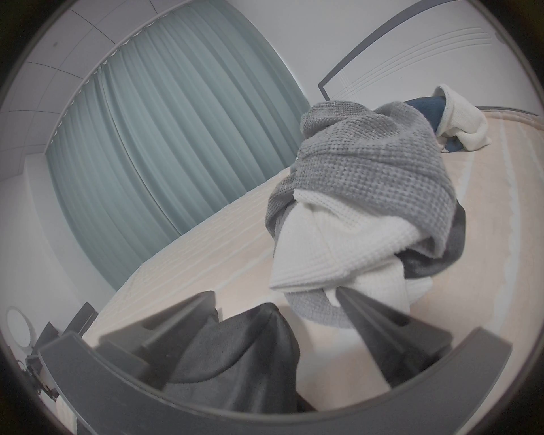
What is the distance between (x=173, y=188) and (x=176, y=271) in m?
1.064

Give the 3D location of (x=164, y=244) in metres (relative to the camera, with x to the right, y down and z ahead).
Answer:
(-1.090, 0.275, 1.269)

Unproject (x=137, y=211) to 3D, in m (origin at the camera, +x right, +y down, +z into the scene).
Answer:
(-1.332, -0.061, 1.134)

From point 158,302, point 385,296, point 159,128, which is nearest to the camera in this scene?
point 385,296

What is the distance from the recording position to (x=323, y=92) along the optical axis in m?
0.864

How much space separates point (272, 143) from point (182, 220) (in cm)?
107.6

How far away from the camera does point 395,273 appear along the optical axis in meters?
0.062

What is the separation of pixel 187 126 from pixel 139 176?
0.657m

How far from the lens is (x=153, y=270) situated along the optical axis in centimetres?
55.8

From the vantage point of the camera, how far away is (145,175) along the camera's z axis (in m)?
1.060

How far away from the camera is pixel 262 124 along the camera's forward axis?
1.143m

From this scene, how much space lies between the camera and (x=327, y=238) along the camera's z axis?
0.076 metres

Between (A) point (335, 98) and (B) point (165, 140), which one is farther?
(B) point (165, 140)

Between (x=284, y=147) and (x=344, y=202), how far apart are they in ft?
4.380

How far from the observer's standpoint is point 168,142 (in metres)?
1.022

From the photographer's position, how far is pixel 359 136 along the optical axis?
6.7cm

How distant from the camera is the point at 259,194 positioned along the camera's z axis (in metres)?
0.675

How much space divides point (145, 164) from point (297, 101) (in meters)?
1.518

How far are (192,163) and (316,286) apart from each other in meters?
1.345

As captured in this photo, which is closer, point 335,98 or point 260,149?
point 335,98

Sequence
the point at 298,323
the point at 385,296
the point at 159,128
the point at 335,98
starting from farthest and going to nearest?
the point at 159,128, the point at 335,98, the point at 298,323, the point at 385,296

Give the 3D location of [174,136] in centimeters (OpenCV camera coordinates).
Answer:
(-83.2, -69.3, 101.6)

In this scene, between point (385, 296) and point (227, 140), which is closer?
point (385, 296)
